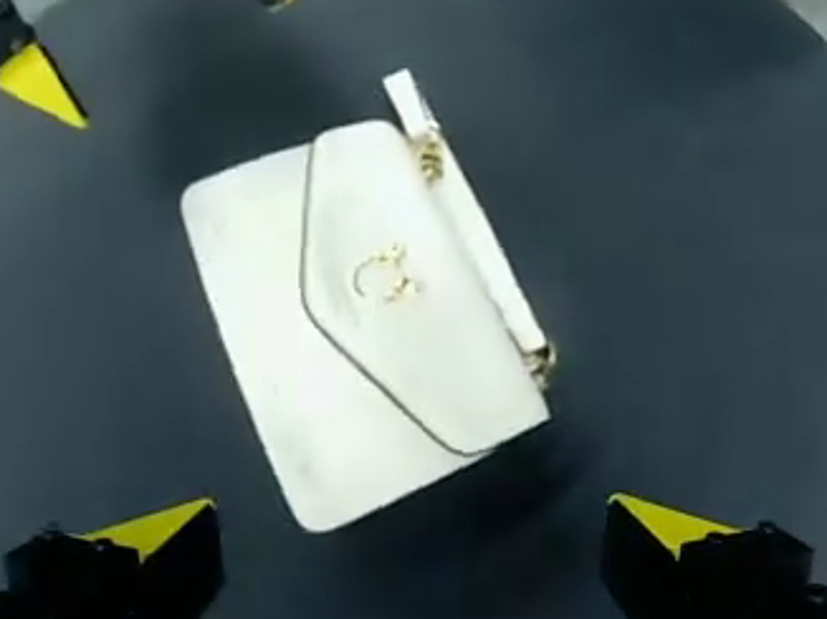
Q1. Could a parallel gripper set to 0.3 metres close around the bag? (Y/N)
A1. Y

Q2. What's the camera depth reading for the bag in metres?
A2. Around 0.26 metres.

